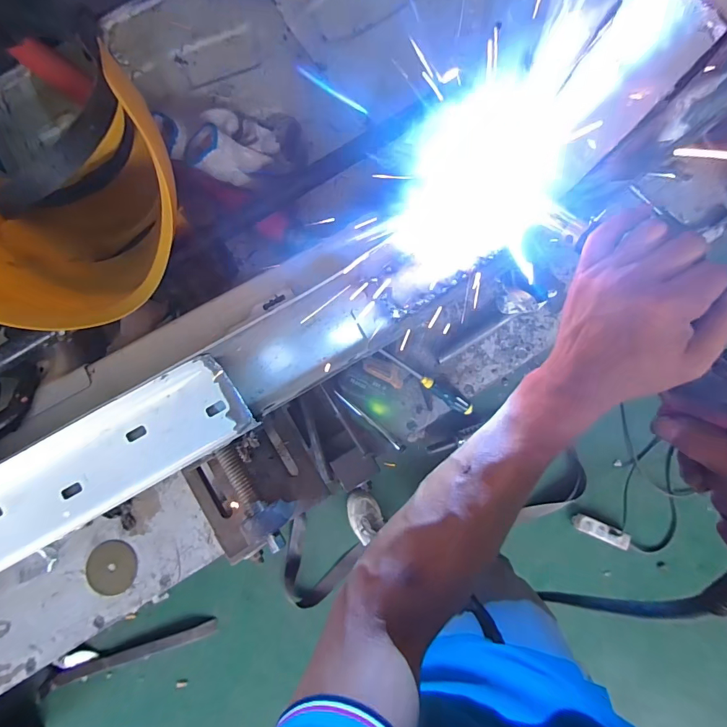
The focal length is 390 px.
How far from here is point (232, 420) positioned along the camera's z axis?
396mm

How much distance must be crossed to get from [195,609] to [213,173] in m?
1.480

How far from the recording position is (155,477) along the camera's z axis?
0.402m

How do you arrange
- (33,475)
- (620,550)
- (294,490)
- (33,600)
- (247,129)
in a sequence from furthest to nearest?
(620,550)
(33,600)
(294,490)
(247,129)
(33,475)

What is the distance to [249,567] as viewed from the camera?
135.2 centimetres

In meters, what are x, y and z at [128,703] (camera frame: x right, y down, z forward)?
(-0.840, 1.216, 1.410)

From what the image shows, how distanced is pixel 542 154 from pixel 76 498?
0.536 m

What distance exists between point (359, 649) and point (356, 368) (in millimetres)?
563

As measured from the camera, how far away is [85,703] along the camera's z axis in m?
1.394

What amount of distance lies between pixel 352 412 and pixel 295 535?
2.398 feet

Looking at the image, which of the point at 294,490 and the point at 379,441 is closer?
the point at 294,490

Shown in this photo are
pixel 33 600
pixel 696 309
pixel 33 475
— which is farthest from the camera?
pixel 33 600

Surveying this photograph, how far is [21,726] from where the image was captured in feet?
4.378

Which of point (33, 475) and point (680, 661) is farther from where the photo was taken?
point (680, 661)

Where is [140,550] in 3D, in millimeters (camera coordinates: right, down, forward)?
(-470, 395, 832)

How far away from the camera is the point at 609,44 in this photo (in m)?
0.249

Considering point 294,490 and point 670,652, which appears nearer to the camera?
point 294,490

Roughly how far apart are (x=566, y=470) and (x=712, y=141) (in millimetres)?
1008

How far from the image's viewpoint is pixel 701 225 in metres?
0.940

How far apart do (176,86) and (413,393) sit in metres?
0.664

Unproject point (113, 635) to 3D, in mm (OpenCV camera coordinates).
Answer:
(-876, 949, 1379)

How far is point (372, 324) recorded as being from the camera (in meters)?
0.417

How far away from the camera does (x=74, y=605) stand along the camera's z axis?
2.726ft
